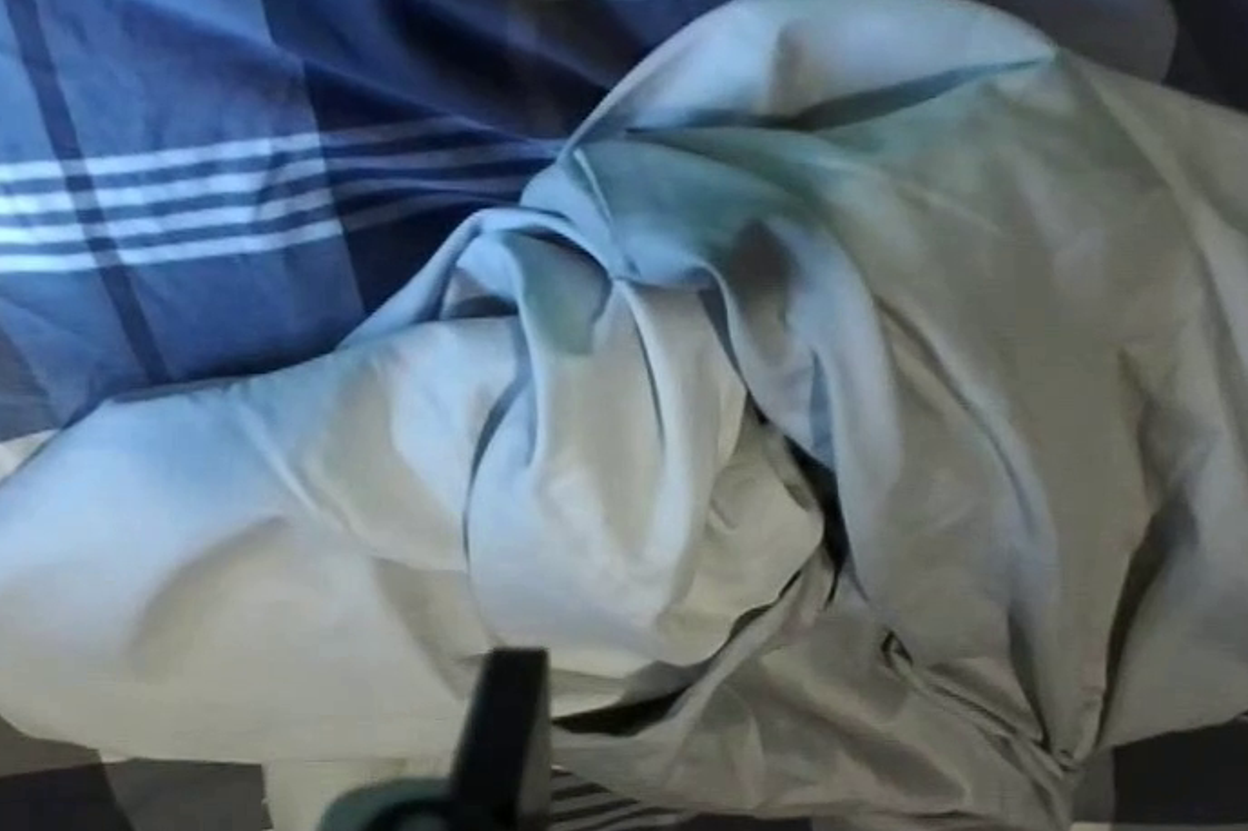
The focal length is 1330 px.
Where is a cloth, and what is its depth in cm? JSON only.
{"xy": [1029, 276], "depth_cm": 40.5}
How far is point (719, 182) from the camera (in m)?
0.375
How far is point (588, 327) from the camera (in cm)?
39.7
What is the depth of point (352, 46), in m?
0.410
